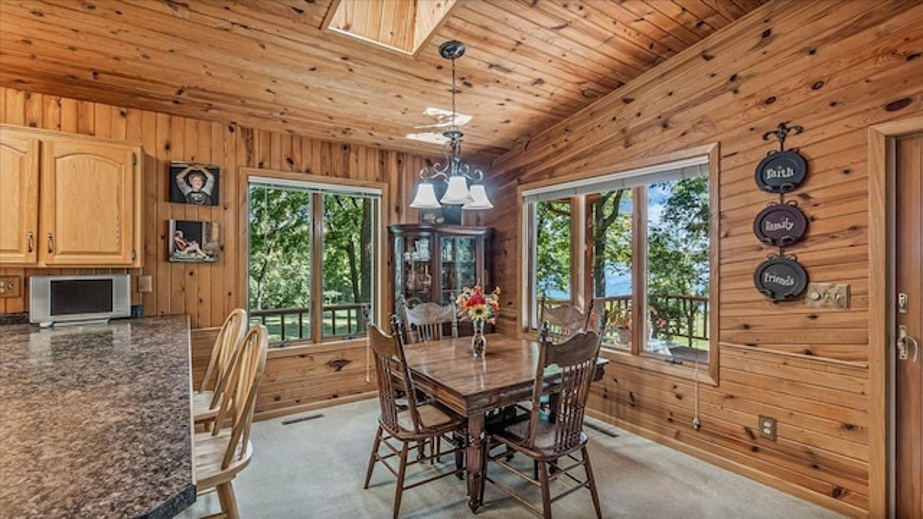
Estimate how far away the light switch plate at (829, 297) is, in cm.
248.4
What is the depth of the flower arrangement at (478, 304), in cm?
279.1
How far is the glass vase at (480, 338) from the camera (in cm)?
288.1
